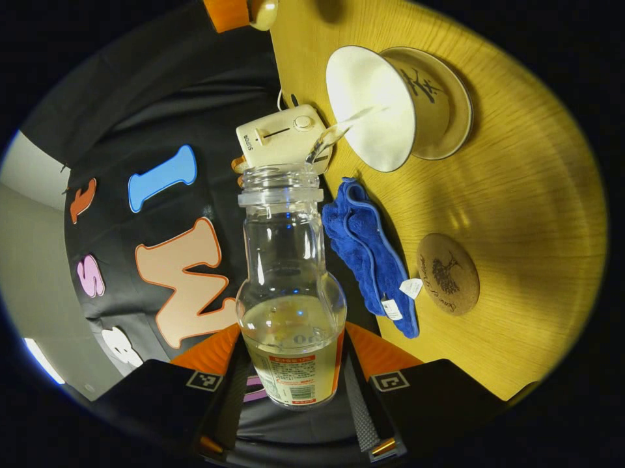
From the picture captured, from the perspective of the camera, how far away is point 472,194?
10.6 centimetres

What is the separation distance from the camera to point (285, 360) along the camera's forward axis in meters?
0.09

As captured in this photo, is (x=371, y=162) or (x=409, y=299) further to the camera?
(x=409, y=299)

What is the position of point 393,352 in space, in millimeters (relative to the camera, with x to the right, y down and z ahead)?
(48, 76, 94)

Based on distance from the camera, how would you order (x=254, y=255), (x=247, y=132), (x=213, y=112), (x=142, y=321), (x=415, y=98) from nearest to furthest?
(x=415, y=98) < (x=254, y=255) < (x=247, y=132) < (x=142, y=321) < (x=213, y=112)

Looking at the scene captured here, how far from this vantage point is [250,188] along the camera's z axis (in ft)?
0.31

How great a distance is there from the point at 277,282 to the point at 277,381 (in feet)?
0.26

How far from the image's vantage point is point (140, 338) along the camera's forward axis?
434 millimetres

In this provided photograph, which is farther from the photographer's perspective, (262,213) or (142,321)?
(142,321)

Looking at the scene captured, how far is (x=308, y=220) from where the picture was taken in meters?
0.10

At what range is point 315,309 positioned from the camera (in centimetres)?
9.8

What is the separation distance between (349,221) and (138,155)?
752mm

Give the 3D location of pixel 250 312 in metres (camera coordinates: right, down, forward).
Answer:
(-0.032, 0.048, 0.099)

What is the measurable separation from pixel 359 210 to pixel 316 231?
0.593ft

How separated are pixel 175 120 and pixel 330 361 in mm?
839

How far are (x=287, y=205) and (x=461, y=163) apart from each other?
118 mm

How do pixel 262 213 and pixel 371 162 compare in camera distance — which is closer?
pixel 262 213

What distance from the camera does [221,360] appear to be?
8.2 centimetres

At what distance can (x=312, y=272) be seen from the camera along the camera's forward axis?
0.334 feet

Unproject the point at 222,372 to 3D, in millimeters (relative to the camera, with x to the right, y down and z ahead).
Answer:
(-42, 76, 72)

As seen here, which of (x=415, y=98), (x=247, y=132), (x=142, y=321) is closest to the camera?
(x=415, y=98)

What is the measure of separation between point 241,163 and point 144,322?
0.63 m

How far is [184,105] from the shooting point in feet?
1.69
